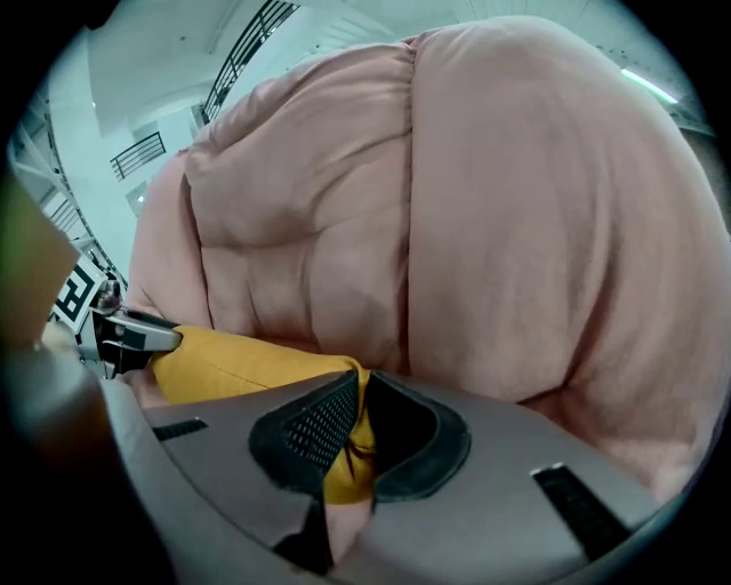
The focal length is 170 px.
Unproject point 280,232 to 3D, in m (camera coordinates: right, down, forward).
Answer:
(-0.096, -0.063, 0.176)

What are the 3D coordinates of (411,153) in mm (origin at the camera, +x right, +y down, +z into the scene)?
(37, -109, 115)

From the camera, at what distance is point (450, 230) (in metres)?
0.088

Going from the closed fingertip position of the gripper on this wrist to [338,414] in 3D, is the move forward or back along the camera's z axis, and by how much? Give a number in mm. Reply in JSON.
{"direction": "back", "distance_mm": 22}

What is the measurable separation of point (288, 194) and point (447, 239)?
0.147m

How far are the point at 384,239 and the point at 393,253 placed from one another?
14 mm

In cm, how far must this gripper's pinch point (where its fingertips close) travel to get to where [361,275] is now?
7.6

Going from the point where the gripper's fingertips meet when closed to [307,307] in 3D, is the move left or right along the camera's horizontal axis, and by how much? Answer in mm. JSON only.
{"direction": "left", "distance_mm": 57}

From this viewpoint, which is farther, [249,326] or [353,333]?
[249,326]

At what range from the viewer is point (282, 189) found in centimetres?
14.3

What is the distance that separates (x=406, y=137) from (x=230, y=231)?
0.766ft

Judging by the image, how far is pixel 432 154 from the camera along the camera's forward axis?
0.298 feet

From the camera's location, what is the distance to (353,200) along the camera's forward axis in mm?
137

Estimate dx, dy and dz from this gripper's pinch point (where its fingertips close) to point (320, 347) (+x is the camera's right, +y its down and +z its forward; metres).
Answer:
(-0.046, 0.016, 0.083)

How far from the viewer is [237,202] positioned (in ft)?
0.526

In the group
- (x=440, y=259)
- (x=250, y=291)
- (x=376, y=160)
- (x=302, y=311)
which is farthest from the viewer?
(x=250, y=291)

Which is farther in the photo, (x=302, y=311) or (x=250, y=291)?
(x=250, y=291)

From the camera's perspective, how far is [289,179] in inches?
5.39

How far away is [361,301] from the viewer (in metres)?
0.151

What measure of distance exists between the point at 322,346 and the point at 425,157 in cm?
20.0

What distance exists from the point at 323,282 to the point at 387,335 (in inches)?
3.10

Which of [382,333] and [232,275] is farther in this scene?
[232,275]

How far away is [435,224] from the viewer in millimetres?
98

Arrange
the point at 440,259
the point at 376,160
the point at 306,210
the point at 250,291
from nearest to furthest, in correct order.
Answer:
1. the point at 440,259
2. the point at 376,160
3. the point at 306,210
4. the point at 250,291

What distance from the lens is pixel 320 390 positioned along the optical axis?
0.078 metres

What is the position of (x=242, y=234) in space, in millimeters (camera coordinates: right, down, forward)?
(-159, -69, 188)

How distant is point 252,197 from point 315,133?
9.5 centimetres
